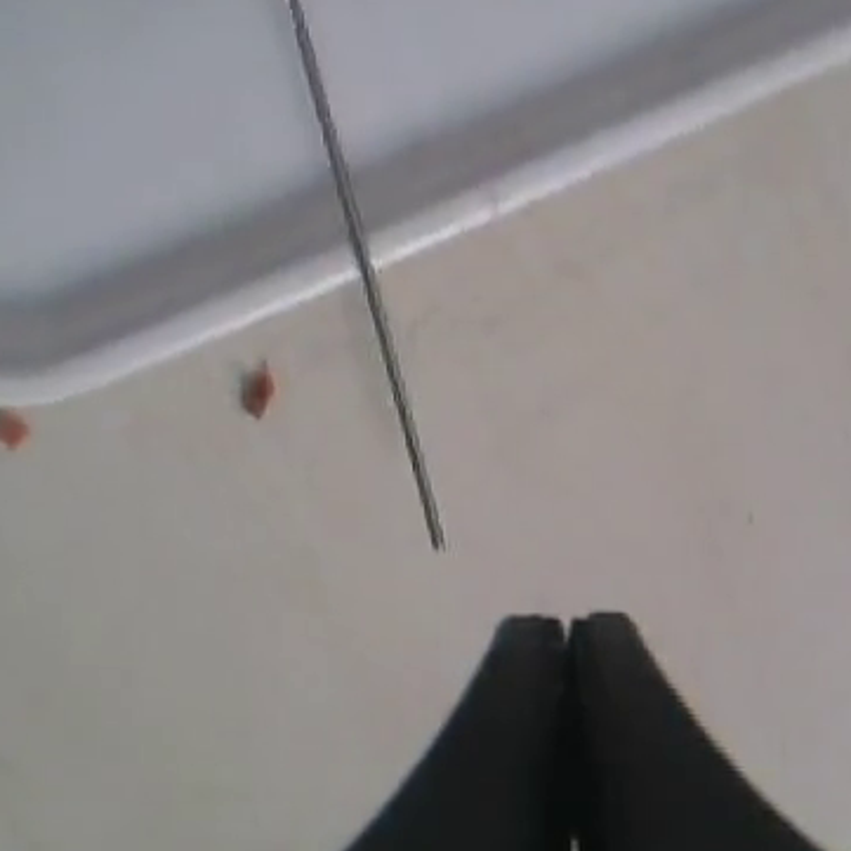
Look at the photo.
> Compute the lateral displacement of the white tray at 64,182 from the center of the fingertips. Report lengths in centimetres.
left 9.3 centimetres
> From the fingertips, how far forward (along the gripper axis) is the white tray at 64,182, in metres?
0.123 metres
